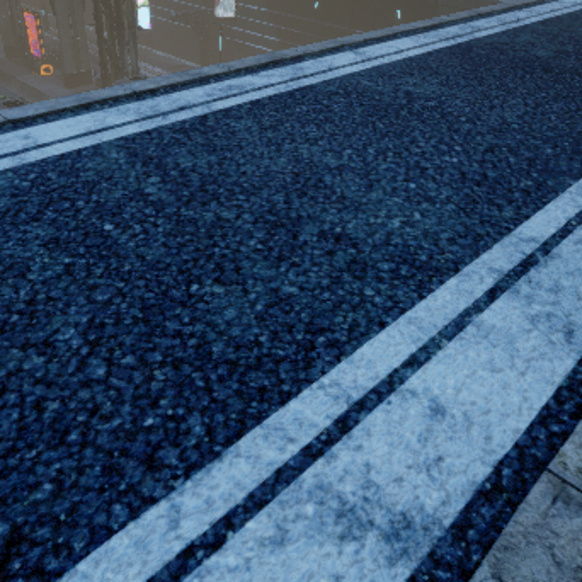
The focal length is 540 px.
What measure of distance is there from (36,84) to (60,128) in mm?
44328

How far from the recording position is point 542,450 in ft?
7.18

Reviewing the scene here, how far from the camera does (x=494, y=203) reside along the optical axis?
12.3ft

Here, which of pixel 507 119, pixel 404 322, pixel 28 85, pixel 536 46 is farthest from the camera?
pixel 28 85

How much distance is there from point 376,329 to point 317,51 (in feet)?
17.0

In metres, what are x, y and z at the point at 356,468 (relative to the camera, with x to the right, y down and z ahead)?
(0.22, 0.63, 2.01)

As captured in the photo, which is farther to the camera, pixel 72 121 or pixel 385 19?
pixel 385 19

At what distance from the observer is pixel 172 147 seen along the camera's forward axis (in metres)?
4.13

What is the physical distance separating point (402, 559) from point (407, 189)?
8.50ft

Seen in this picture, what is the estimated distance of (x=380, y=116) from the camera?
4977 millimetres

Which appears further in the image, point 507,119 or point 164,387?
point 507,119

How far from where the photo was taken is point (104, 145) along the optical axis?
13.3 ft

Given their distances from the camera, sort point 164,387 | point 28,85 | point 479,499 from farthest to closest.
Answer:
point 28,85 → point 164,387 → point 479,499

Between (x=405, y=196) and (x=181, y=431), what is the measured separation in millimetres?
2369

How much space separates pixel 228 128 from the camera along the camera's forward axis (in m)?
4.51

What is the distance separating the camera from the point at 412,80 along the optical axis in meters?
5.96

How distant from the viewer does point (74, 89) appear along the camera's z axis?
41.0 m

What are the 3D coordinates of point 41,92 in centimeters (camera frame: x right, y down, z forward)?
(-1947, -1547, 4017)

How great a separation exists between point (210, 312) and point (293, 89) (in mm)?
3604

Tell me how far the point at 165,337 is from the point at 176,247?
2.45 ft

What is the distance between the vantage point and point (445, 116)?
5089 millimetres

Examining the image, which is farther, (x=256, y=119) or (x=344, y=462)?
(x=256, y=119)

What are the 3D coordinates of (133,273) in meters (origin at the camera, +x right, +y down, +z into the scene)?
(-0.84, -0.10, 2.81)
